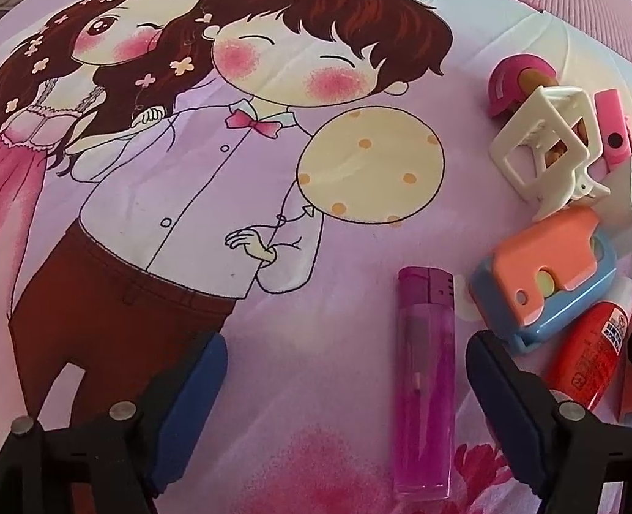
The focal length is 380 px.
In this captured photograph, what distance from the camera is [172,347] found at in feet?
0.391

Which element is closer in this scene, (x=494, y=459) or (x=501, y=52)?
(x=494, y=459)

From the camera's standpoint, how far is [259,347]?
0.399 feet

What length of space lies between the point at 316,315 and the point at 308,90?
0.354 feet

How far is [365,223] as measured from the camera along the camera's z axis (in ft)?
0.471

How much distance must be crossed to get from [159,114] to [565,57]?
0.273 metres

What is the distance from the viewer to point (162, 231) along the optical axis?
5.35 inches

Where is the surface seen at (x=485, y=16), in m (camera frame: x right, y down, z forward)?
(0.120, -0.174, 0.211)

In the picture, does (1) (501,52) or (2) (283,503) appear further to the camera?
(1) (501,52)

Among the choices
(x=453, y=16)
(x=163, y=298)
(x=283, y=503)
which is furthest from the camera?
(x=453, y=16)

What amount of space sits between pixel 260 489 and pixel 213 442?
0.85 inches

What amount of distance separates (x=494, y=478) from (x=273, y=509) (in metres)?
0.076

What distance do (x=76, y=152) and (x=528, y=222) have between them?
0.696 feet

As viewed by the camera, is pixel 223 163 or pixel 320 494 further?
pixel 223 163

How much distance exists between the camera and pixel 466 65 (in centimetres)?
18.2

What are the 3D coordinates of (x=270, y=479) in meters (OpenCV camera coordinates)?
(-0.016, 0.071, 0.104)

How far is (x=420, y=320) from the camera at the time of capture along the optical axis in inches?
4.77

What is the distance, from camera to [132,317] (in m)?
0.122

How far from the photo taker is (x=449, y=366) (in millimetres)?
116

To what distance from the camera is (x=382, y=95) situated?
0.555 ft

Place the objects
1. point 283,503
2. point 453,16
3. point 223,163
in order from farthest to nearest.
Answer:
point 453,16
point 223,163
point 283,503

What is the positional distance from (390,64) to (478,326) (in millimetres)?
138

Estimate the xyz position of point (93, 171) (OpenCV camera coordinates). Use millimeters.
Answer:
(-100, -37, 144)
